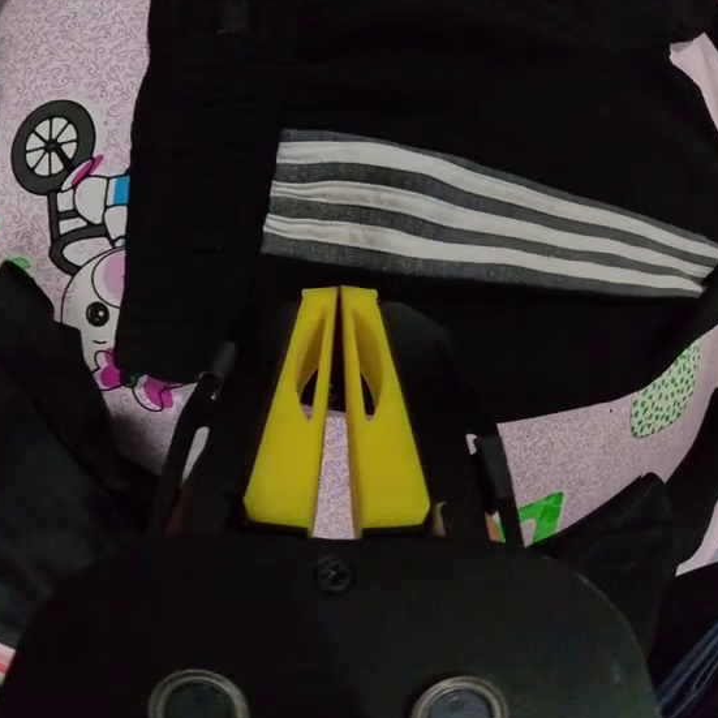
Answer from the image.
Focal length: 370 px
What's the depth of the spot at [61, 162] in this frame (cm)? Somewhere near 11.4cm.
How far is the spot at [61, 162] away from the spot at [415, 433] (cm)? Roughly 18.0cm.
How much more distant than the spot at [355, 120] is the spot at [540, 314] (cm)? The spot at [540, 314] is 5.2cm farther back.
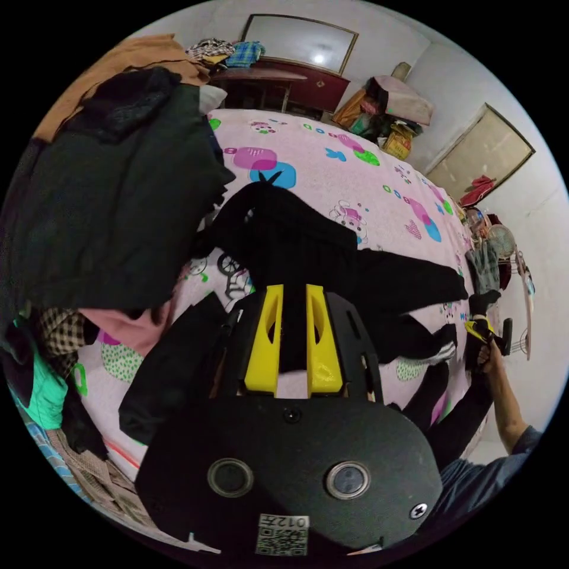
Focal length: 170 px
What's the depth of the spot at [230, 261] in this frame (cm)? Somewhere near 27.4cm.
How far is the spot at [243, 163] away from the spot at [194, 356] (cm)? Roughly 42.6cm.
How much more distant than the spot at [206, 325] is the spot at [243, 163] (cm)? The spot at [243, 163] is 12.2cm farther back.
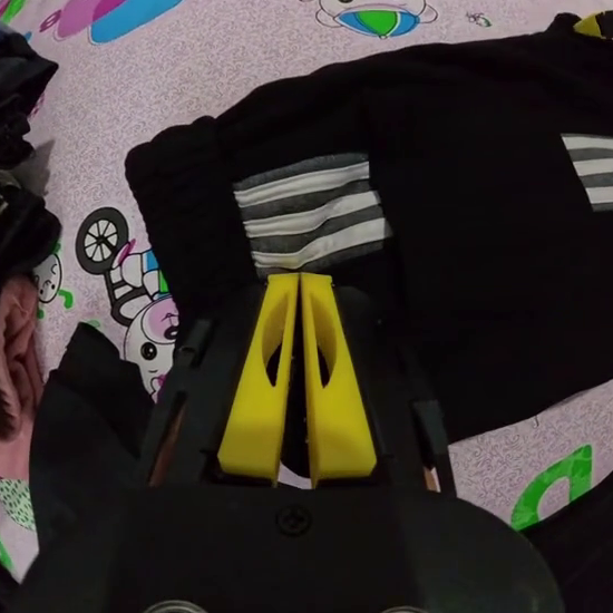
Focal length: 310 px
What's the depth of the spot at [396, 86] in this frame (cm)? Somewhere near 15.4cm.
How far is the spot at [396, 86] away from the spot at [515, 77] (cm)? Roughly 10.4cm.
